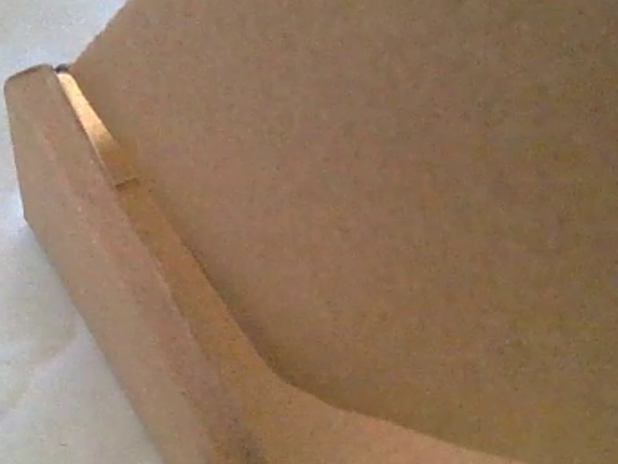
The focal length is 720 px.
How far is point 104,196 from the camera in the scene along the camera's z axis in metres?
0.087

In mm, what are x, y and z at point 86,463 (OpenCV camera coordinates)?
(-39, 40, 124)

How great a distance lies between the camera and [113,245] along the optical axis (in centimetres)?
8.6

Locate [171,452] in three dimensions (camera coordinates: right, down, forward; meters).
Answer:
(-0.022, 0.035, 0.114)

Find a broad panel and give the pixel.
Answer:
(548,135)

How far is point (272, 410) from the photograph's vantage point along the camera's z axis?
12.7 centimetres

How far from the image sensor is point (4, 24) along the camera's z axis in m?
0.148

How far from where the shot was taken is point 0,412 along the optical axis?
0.122 m

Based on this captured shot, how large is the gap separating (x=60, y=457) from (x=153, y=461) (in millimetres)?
16

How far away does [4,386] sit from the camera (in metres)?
0.123

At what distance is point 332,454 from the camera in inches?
5.05

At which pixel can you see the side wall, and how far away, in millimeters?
(140,299), 84 millimeters

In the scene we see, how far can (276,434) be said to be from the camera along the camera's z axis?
4.96 inches
